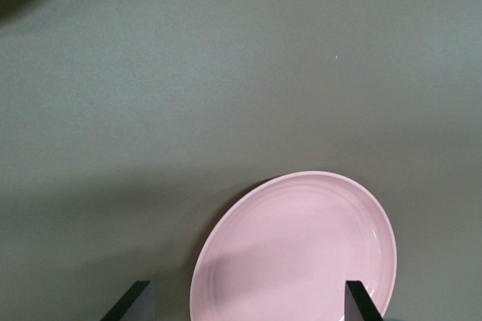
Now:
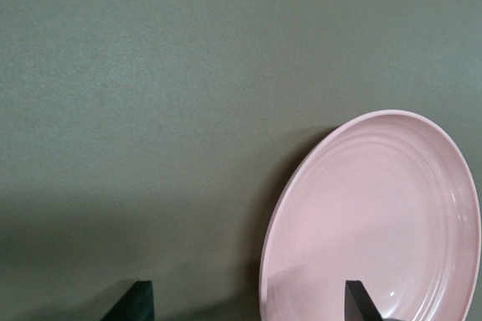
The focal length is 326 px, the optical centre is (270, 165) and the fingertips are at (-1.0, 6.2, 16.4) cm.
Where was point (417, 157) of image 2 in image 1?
[342, 205]
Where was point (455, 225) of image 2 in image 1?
[375, 255]
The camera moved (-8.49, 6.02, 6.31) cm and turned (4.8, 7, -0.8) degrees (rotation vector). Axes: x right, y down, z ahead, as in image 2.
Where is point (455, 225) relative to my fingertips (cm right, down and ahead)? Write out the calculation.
In image 1: (375, 255)
Lens distortion: small
With the camera's turn undone = (375, 255) rotated by (-4.8, -7, 0.8) degrees = (333, 283)
Shift in x = 333 - 455 = -122 px
Pixels from centre = 333 - 270 = 63 px
Depth = (focal length × move right - pixels from centre × move ahead) / shift = (326 × (-8.49) - 63 × 6.31) / (-122) = (-2767.74 - 397.53) / (-122) = -3165.27 / (-122) = 25.9 cm
Right of the camera ≈ 14.9 cm
Down from the camera ≈ 4.8 cm
Offset = (right, down, depth) - fingertips = (14.9, 4.8, 25.9) - (-1.0, 6.2, 16.4) = (15.9, -1.4, 9.5) cm
Would the fingertips close on that exact spot? no
